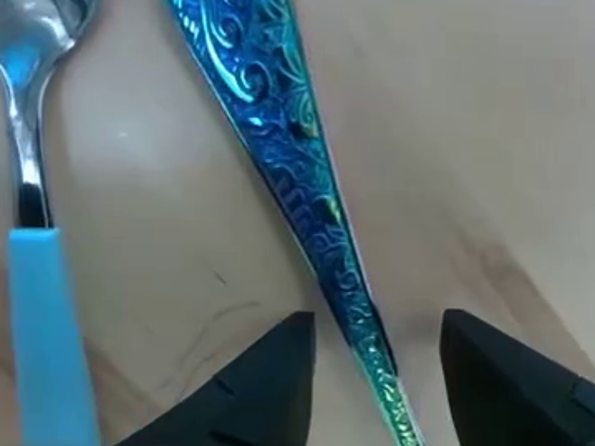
Question: Seen from the camera, which direction should I sweep my arm to get from the pale teal handle at column 53, row 342 over to the iridescent blue-purple embossed spoon at column 292, row 186: left or right?
Options: right | left
Answer: right

Question: When the pale teal handle at column 53, row 342 is dragged toward the photo's centre, which side of it trails, left or right?
Options: left | right
Answer: left

